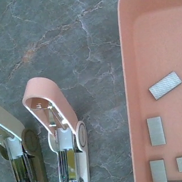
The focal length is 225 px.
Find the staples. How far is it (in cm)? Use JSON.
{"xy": [166, 84], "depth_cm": 18.8}
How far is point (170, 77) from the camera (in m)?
0.188
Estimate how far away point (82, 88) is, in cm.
21.0
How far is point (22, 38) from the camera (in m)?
0.222
